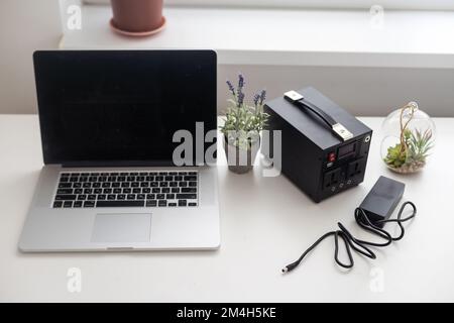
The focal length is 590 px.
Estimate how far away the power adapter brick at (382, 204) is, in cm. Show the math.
Edges: (401, 182), (372, 223)
Physical span ≈ 10.0 cm
Span in the image = √((401 - 372)² + (223 - 182)²) = 50 px
Depth = focal length · physical span / span in the image = 590 · 10.0 / 50 = 118.0 cm
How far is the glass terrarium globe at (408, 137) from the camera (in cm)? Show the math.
Edges: (410, 101), (410, 174)
Physical span ≈ 15.8 cm
Span in the image = 174 - 101 = 73 px
Depth = focal length · physical span / span in the image = 590 · 15.8 / 73 = 127.7 cm
